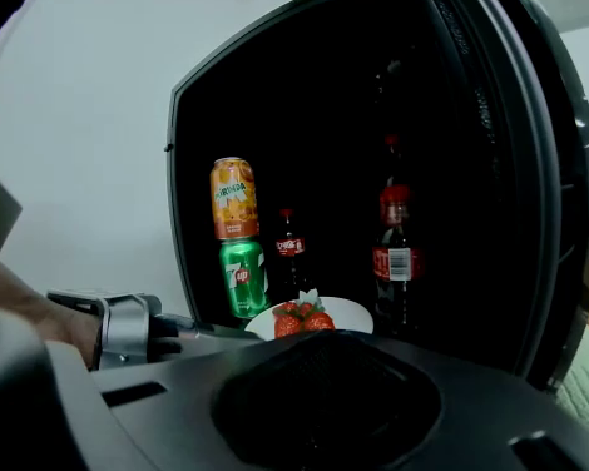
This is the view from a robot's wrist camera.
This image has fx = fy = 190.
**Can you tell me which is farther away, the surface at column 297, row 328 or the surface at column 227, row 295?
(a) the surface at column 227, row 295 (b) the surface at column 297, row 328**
a

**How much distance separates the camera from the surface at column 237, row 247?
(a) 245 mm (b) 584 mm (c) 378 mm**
a

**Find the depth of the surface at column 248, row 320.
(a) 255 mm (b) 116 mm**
a

